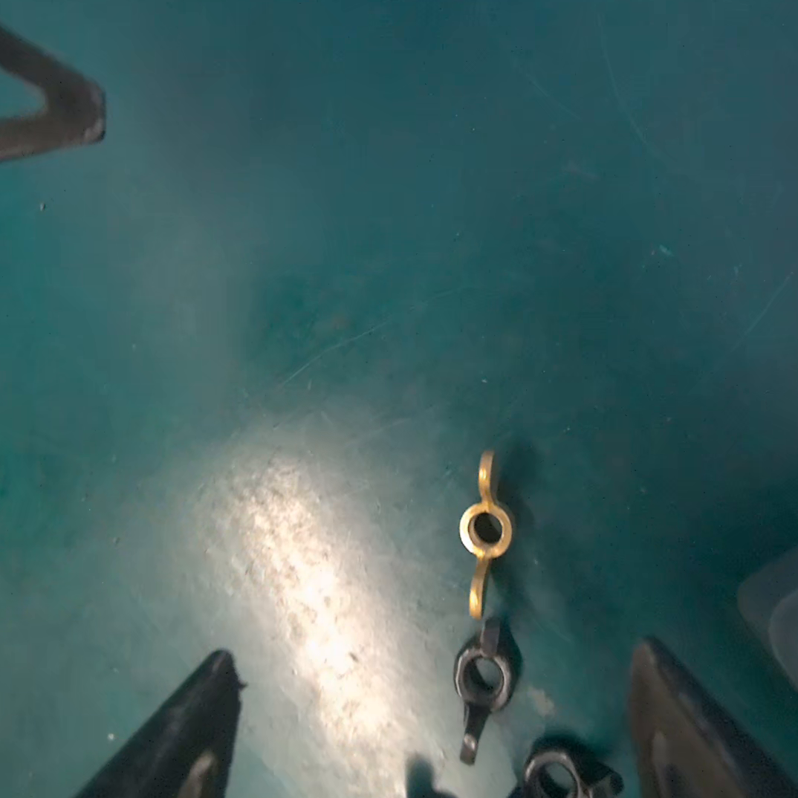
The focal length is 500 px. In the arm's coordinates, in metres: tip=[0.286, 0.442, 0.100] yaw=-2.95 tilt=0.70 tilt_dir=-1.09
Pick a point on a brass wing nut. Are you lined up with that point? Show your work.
Brass wing nut: at (484, 529)
Spot straight below the gripper: (482, 621)
Gap right in the image ≈ 0.002 m
Gap up in the image ≈ 0.029 m
Image right, in the arm's axes = (cos(yaw), sin(yaw)) = (cos(-2.95), sin(-2.95)) = (-0.982, -0.190)
Image up, in the arm's axes = (-sin(yaw), cos(yaw)) = (0.190, -0.982)
Move = gap right × image right + gap up × image up = 0.002 × (-0.982, -0.190) + 0.029 × (0.190, -0.982) = (0.004, -0.029) m
New position = tip + move = (0.286, 0.442) + (0.004, -0.029) = (0.290, 0.413) m
Distance to move = √(0.004² + (-0.029)²) = 0.029 m
Lined up (within 0.02 m)? 0.029 ≥ 0.02, so no
